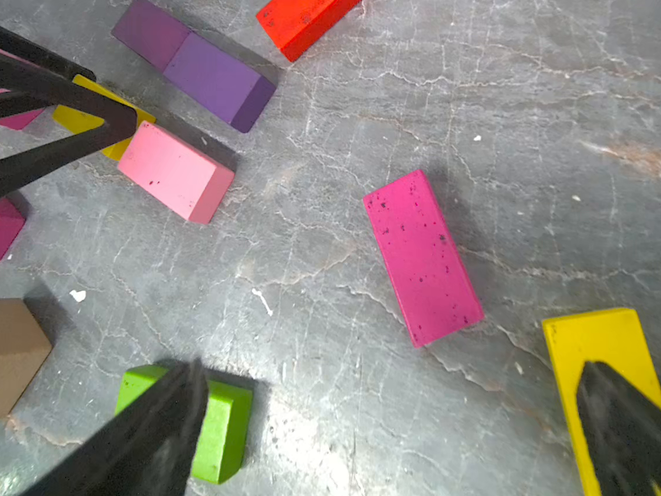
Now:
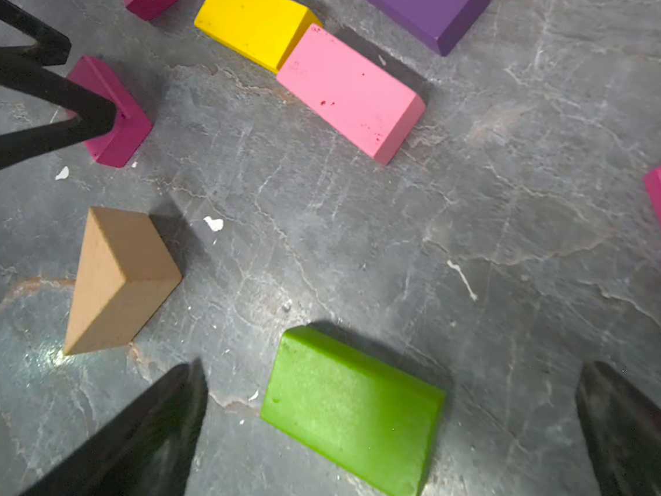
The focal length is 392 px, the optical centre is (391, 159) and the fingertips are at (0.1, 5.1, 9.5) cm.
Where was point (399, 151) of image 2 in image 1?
[217, 211]
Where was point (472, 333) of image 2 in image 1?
[269, 341]
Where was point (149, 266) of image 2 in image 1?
[16, 341]
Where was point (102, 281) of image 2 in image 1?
out of view
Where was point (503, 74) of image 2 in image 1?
[286, 141]
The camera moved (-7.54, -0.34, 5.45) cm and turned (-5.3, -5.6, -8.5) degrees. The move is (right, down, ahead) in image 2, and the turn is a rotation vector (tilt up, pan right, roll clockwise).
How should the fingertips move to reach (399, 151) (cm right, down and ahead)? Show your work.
Match in image 1: (217, 211)
Lens distortion: small
Without the rotation = (217, 211) rotated by (5.3, 5.6, 8.5) degrees = (259, 151)
Disparity in x = 259 - 399 = -140 px
Pixels from centre = 259 - 391 = -132 px
Depth = (focal length · move right - pixels from centre · move ahead) / disparity = (392 · (-7.54) - (-132) · 5.45) / (-140) = (-2955.68 - (-719.4)) / (-140) = -2236.28 / (-140) = 16.0 cm
Right of the camera = (x - centre x) · depth / focal length = (399 - 391) · 16.0 / 392 = 0.3 cm
Down from the camera = (y - centre y) · depth / focal length = (151 - 159) · 16.0 / 392 = -0.3 cm
Offset = (right, down, depth) - fingertips = (0.3, -0.3, 16.0) - (0.1, 5.1, 9.5) = (0.2, -5.4, 6.5) cm
Would closing now pinch that exact spot? no
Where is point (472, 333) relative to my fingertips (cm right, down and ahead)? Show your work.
Match in image 1: (269, 341)
Lens distortion: small
Without the rotation = (269, 341) rotated by (5.3, 5.6, 8.5) degrees = (292, 279)
Disparity in x = 292 - 472 = -180 px
Pixels from centre = 292 - 391 = -99 px
Depth = (focal length · move right - pixels from centre · move ahead) / disparity = (392 · (-7.54) - (-99) · 5.45) / (-180) = (-2955.68 - (-539.55)) / (-180) = -2416.13 / (-180) = 13.4 cm
Right of the camera ≈ 2.8 cm
Down from the camera ≈ 5.6 cm
Offset = (right, down, depth) - fingertips = (2.8, 5.6, 13.4) - (0.1, 5.1, 9.5) = (2.7, 0.5, 3.9) cm
Would closing now pinch that exact spot? no
